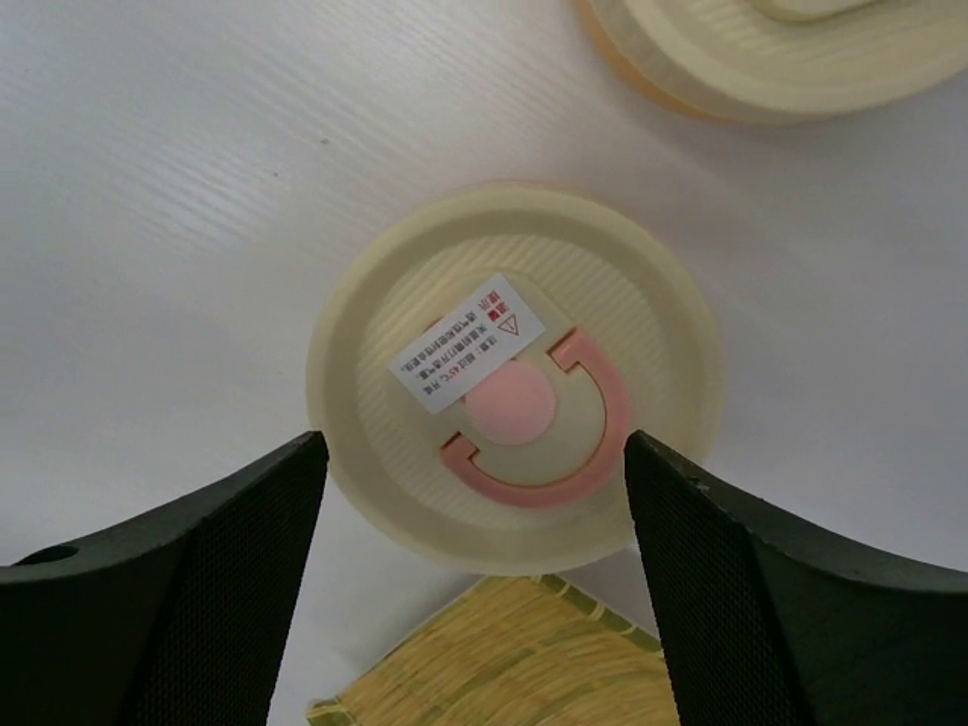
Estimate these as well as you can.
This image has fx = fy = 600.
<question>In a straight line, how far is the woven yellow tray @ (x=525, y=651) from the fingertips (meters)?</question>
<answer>0.144</answer>
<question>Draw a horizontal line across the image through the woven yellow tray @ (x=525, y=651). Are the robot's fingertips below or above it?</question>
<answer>above</answer>
